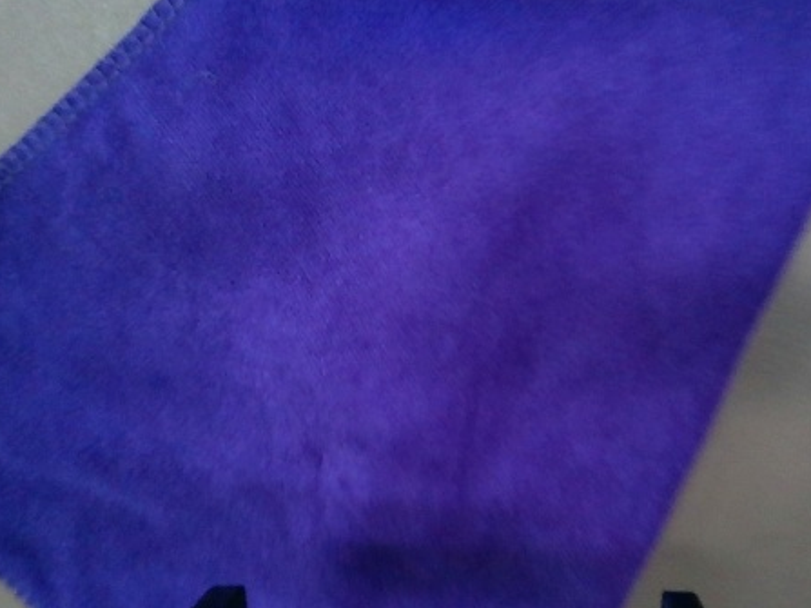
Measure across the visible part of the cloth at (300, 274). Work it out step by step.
Actual span ≈ 18.9 cm
Endpoints: (18, 143), (693, 457)
Span in pixels = √((693 − 18)² + (457 − 143)²) = 744 px
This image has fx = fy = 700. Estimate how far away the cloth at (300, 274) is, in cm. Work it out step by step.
Distance from the camera = focal length × actual span / span in pixels = 700 × 18.9 / 744 = 17.8 cm
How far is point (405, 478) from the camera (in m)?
0.187
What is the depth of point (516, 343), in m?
0.178
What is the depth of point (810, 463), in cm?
18.6
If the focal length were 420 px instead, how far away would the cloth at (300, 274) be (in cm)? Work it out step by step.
Distance from the camera = focal length × actual span / span in pixels = 420 × 18.9 / 744 = 10.7 cm
